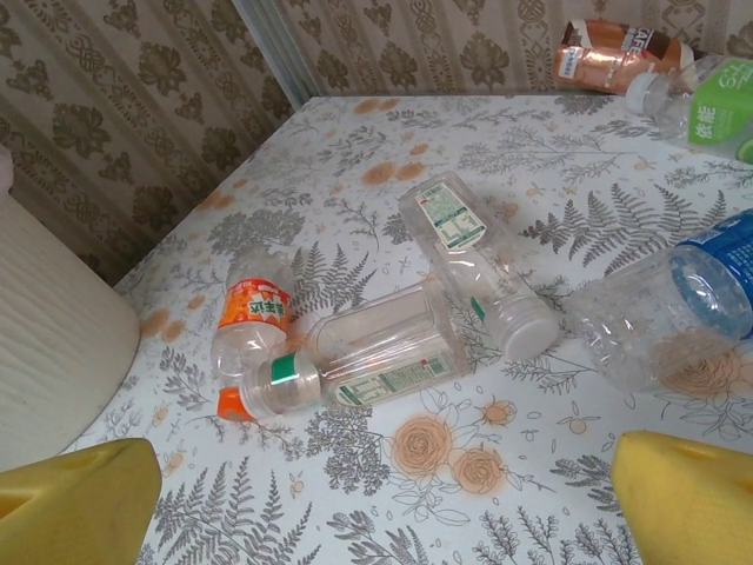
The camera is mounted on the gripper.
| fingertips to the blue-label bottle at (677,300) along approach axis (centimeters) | 14.0 |
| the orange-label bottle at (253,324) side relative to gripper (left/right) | left |
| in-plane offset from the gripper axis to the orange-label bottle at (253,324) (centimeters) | left 10.2, then down 11.7 |
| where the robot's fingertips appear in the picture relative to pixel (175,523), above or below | above |
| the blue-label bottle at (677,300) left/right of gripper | right |
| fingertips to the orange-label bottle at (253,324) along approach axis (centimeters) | 25.5 |
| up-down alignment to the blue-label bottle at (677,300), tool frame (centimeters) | down 3.7 |
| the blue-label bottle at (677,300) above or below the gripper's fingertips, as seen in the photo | above |
